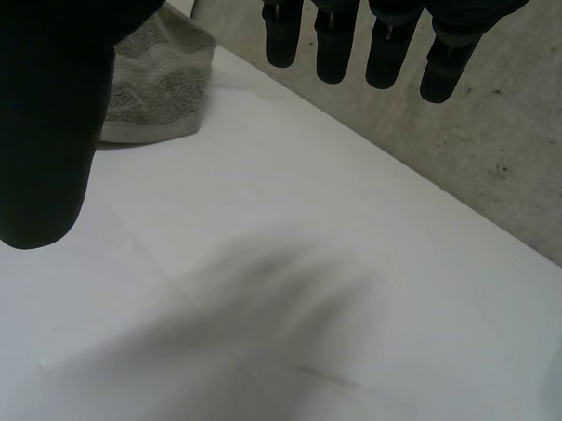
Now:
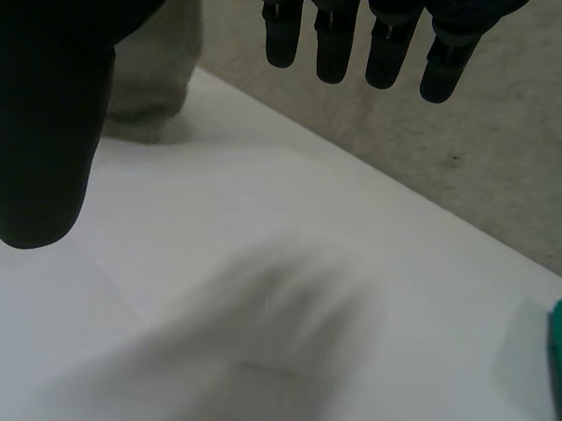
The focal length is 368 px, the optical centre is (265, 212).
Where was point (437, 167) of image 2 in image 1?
[485, 177]
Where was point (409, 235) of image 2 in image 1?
[455, 248]
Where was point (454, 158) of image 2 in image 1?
[504, 169]
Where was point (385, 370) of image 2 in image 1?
[435, 386]
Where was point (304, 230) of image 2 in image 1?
[353, 238]
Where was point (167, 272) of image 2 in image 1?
[227, 274]
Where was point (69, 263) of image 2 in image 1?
[138, 260]
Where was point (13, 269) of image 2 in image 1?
[90, 264]
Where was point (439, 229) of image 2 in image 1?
[485, 242]
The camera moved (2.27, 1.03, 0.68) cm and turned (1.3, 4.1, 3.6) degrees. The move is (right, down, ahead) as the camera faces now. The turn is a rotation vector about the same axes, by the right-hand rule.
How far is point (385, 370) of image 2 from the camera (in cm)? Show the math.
Match in image 1: (435, 386)
Lens distortion: small
Corrected for the turn = (435, 386) rotated by (-1.3, -4.1, -3.6) degrees = (416, 381)
Shift in x = 416 − 385 = 31 px
Pixels from centre = 416 − 265 = 151 px
Depth = (focal length × move right − pixels from centre × move ahead) / shift = (368 × 2.27 − 151 × 0.68) / 31 = (835.36 − 102.68) / 31 = 732.68 / 31 = 23.6 cm
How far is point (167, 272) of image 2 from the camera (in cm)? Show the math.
Match in image 1: (227, 274)
Lens distortion: small
Corrected for the turn = (227, 274) rotated by (-1.3, -4.1, -3.6) degrees = (204, 286)
Shift in x = 204 − 167 = 37 px
Pixels from centre = 204 − 265 = -61 px
Depth = (focal length × move right − pixels from centre × move ahead) / shift = (368 × 2.27 − (-61) × 0.68) / 37 = (835.36 − (-41.48)) / 37 = 876.84 / 37 = 23.7 cm
